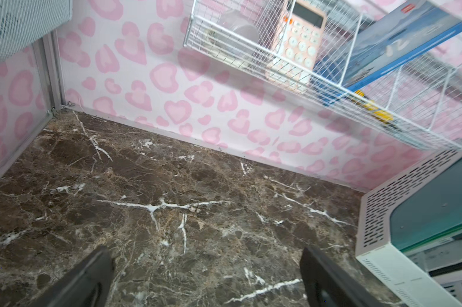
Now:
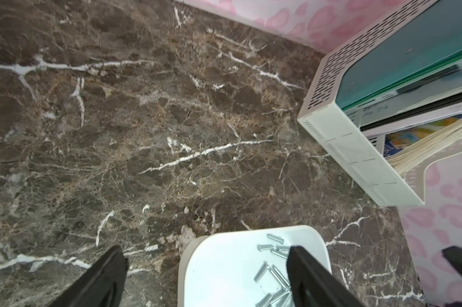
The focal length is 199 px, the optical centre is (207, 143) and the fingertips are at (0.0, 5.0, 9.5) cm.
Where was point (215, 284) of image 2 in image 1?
out of view
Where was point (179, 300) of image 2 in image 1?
out of view
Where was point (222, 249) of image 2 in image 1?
out of view
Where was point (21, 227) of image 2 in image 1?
out of view
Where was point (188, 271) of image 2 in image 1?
out of view
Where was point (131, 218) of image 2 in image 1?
out of view
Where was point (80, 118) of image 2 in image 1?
[183, 246]
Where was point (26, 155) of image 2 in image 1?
[148, 275]
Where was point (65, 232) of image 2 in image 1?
out of view
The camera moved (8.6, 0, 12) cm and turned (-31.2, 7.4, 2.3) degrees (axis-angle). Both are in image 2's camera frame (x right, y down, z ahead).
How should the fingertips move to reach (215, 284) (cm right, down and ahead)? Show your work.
In image 1: out of view, so can't triangulate
Depth ≈ 29.5 cm
Right of the camera ≈ 1.2 cm
Down from the camera ≈ 19.6 cm
Offset = (right, down, depth) - fingertips = (1.2, 19.6, 29.5) - (0.0, 5.0, 9.5) = (1.2, 14.6, 20.0) cm
Between the fingers? no
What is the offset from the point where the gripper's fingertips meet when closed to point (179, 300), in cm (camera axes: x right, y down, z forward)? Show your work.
In image 1: out of view, so can't triangulate
Depth ≈ 26.1 cm
Right of the camera ≈ -3.7 cm
Down from the camera ≈ 19.3 cm
Offset = (right, down, depth) - fingertips = (-3.7, 19.3, 26.1) - (0.0, 5.0, 9.5) = (-3.7, 14.3, 16.6) cm
Between the fingers? no
